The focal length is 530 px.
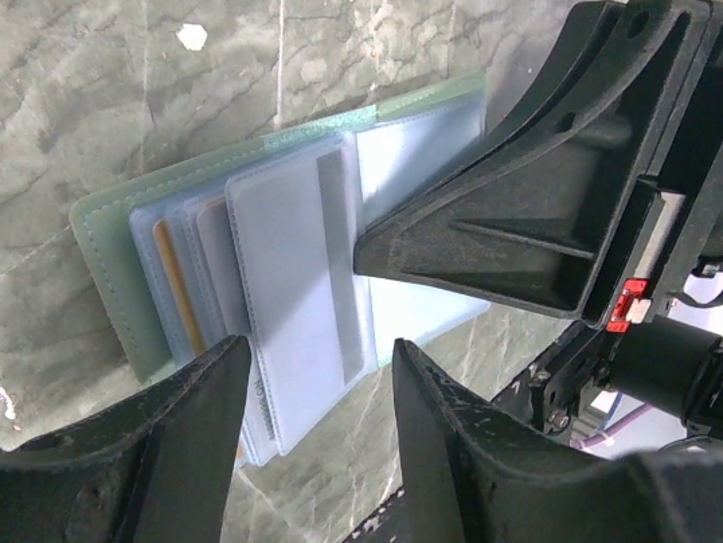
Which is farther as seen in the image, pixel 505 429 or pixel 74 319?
pixel 74 319

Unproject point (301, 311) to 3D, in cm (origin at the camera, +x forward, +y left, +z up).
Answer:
(17.0, 1.9, -1.3)

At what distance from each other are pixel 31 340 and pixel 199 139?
2.69 inches

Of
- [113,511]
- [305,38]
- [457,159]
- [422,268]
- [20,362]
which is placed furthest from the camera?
[457,159]

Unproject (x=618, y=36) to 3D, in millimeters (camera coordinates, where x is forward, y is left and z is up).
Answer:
(163, -78, 71)

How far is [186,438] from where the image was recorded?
9.8 centimetres

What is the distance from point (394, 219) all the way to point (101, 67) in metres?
0.097

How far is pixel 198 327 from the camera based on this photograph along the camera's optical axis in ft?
0.477

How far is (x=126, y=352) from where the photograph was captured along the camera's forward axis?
0.143m

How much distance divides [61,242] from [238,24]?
7.4 cm

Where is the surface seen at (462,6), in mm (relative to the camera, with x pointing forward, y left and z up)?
(199, -38, 99)

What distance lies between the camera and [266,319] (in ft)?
0.520

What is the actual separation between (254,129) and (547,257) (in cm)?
10.7

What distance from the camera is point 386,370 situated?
231 mm

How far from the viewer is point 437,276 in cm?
18.4

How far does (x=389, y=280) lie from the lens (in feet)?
0.607

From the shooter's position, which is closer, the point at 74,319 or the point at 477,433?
the point at 477,433

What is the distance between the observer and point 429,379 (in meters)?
0.119

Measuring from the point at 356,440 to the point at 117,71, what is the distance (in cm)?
17.2

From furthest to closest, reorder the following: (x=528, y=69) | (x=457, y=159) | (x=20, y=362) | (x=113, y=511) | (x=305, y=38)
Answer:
(x=528, y=69) > (x=457, y=159) > (x=305, y=38) > (x=20, y=362) > (x=113, y=511)

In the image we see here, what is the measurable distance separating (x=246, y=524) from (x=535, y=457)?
16.3cm

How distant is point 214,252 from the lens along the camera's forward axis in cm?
14.0
